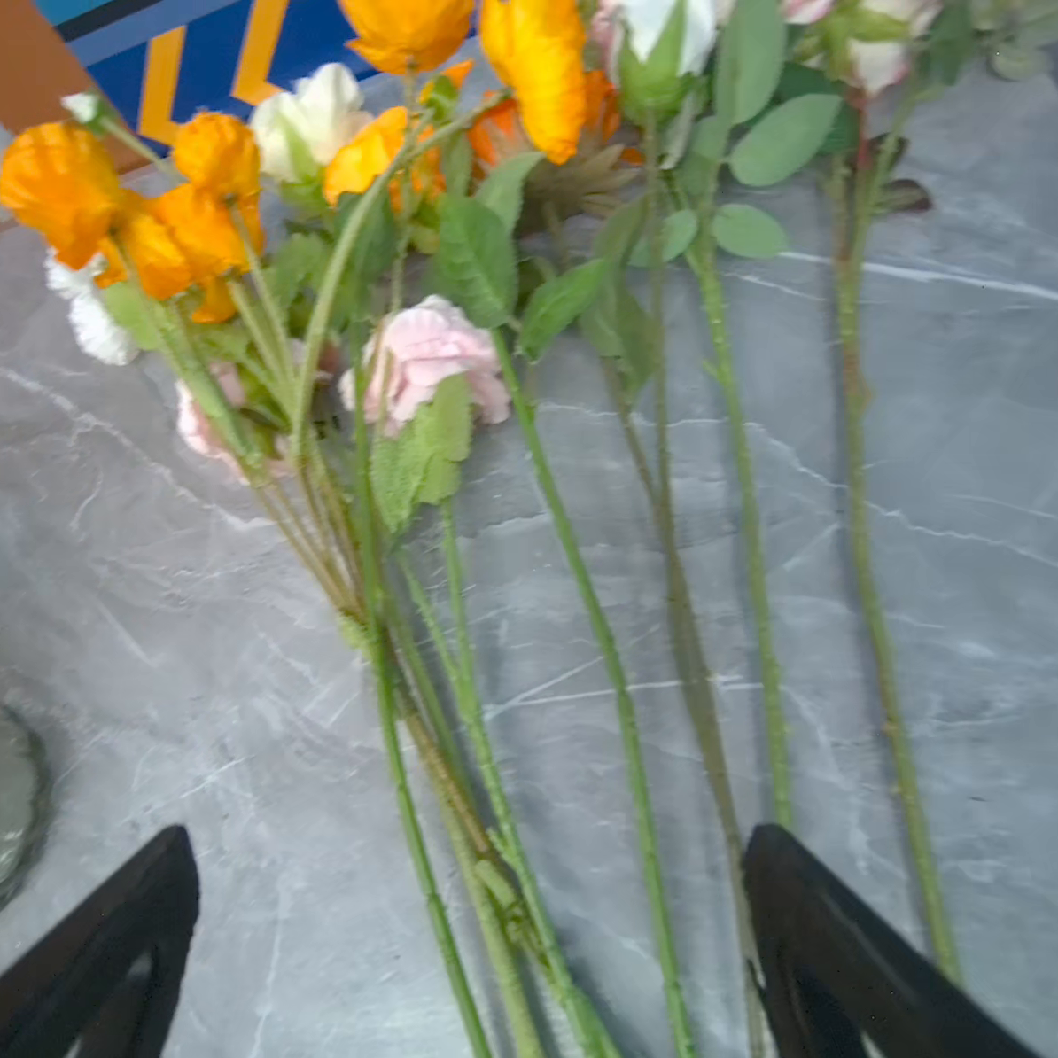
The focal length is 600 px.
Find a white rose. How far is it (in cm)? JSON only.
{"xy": [315, 116], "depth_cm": 33.0}
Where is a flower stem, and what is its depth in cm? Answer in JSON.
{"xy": [517, 392], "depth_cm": 26.3}
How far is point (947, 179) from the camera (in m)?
0.279
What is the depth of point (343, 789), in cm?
25.2
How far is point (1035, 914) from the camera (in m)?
0.185
